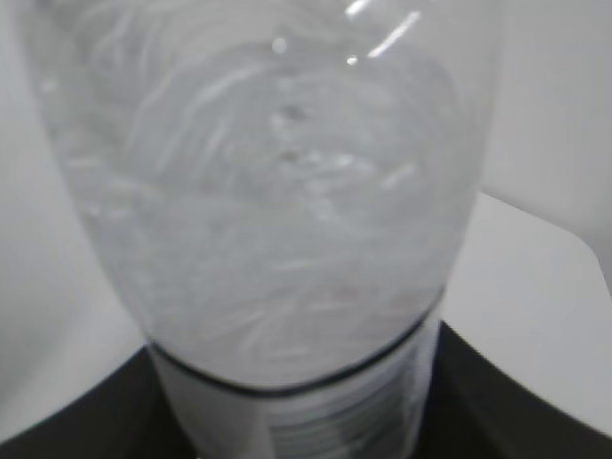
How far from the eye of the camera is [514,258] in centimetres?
46.4

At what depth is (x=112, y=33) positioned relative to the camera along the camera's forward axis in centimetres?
34.2

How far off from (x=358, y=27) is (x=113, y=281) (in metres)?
0.231

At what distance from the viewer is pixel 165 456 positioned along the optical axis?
0.272 ft

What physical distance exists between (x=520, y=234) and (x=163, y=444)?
0.481 m

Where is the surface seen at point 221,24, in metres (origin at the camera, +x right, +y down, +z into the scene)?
(-0.057, -0.138, 0.331)

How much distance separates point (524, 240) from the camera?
1.613 feet

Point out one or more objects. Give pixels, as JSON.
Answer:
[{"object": "nongfu spring water bottle", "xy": [274, 191]}]

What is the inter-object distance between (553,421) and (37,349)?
0.822 ft

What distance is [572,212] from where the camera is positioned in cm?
51.9

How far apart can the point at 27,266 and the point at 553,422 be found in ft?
0.936

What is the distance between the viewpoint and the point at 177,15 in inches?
13.06

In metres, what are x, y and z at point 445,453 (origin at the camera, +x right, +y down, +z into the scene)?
(0.023, 0.037, 0.085)

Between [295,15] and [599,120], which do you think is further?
[599,120]

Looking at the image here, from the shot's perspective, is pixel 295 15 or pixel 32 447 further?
pixel 295 15

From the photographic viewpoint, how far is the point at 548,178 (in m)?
0.499

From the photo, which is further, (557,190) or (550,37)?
(557,190)

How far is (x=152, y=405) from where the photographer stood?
0.076 m
